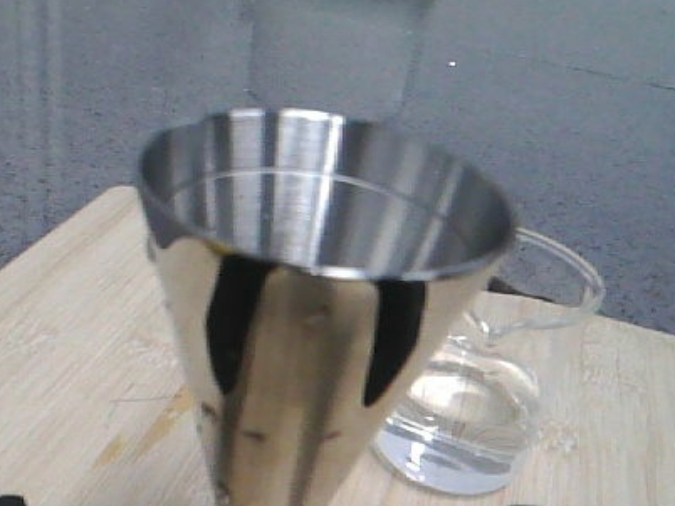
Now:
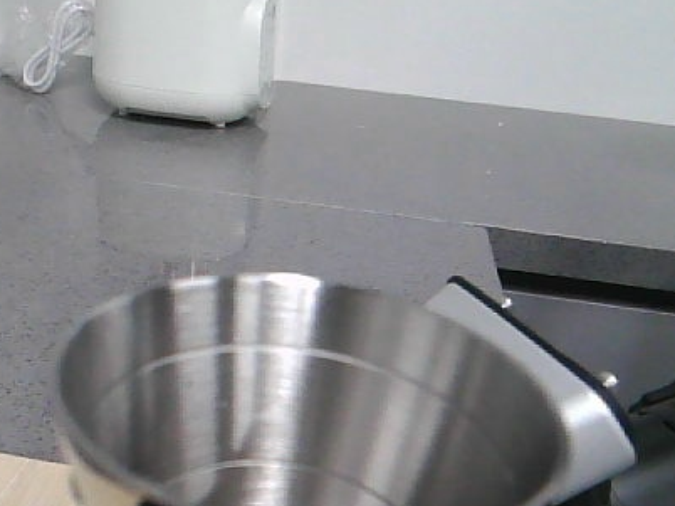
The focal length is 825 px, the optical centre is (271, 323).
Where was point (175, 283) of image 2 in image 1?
moved
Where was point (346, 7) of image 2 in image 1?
out of view
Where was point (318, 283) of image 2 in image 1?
moved
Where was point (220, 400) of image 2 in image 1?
moved
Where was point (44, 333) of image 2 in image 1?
hidden
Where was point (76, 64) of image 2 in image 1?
out of view
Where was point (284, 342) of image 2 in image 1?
moved
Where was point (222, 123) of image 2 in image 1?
out of view
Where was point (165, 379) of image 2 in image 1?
moved
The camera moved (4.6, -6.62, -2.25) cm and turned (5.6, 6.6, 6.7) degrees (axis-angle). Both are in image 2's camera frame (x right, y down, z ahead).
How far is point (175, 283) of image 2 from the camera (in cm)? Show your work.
Match in image 1: it moved, so can't triangulate
Depth ≈ 11.1 cm
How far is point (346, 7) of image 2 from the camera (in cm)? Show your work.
Match in image 1: out of view, so can't triangulate
Depth ≈ 124.7 cm
